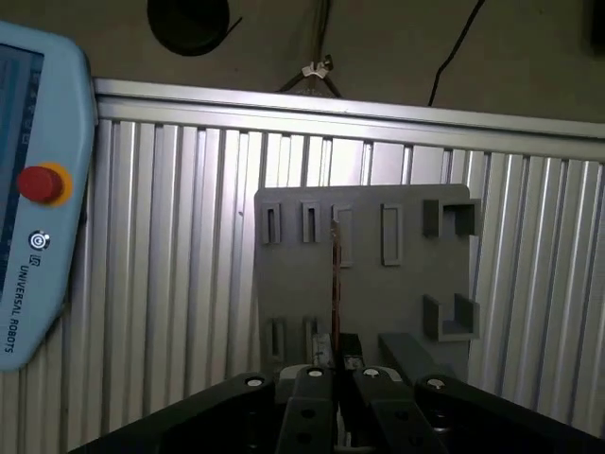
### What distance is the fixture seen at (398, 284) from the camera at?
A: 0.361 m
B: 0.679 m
A: 0.361 m

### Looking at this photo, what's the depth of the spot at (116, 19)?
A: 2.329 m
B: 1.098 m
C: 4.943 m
B: 1.098 m

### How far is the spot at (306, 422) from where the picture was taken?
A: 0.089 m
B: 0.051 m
A: 0.089 m

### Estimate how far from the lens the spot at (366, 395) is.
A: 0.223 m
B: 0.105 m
B: 0.105 m

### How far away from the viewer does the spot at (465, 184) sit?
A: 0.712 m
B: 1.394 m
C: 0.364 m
C: 0.364 m

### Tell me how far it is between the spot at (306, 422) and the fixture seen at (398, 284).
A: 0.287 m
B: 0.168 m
A: 0.287 m

